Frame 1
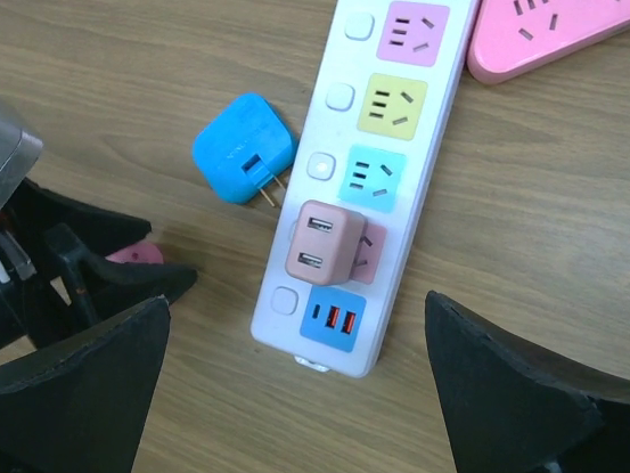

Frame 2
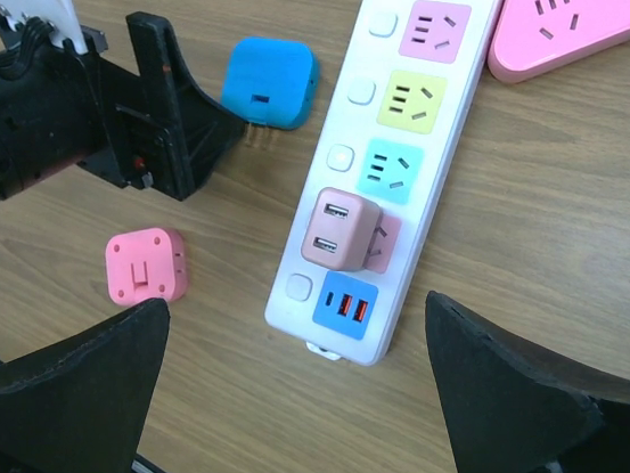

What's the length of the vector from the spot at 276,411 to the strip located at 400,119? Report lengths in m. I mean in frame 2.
roughly 0.213m
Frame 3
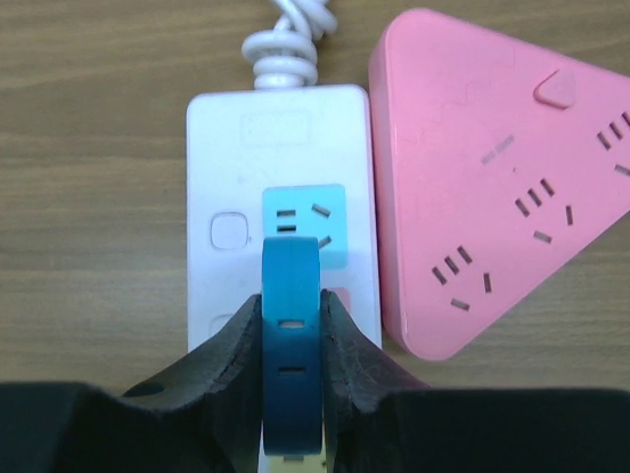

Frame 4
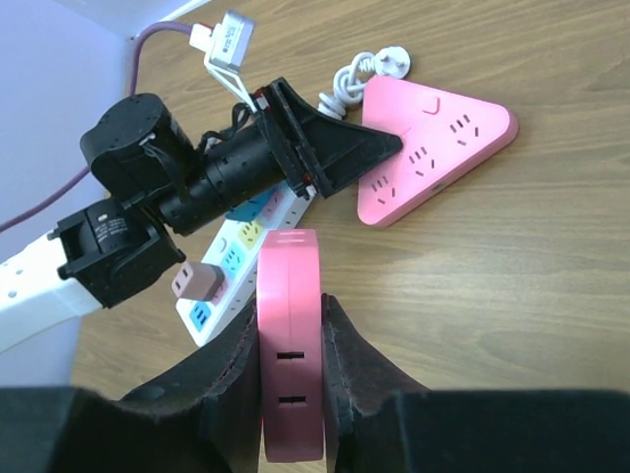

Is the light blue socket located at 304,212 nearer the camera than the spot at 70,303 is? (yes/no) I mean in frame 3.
Yes.
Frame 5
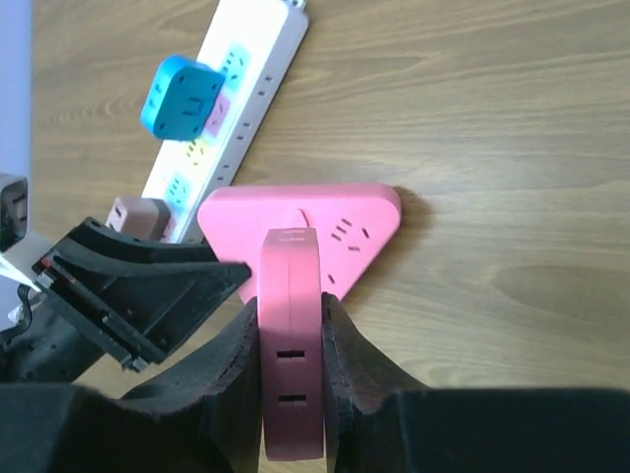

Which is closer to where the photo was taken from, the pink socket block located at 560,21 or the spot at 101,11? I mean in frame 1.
It's the pink socket block located at 560,21.
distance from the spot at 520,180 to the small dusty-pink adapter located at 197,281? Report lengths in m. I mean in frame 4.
I'd say 0.340m.
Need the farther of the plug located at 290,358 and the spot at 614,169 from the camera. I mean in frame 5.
It would be the spot at 614,169.
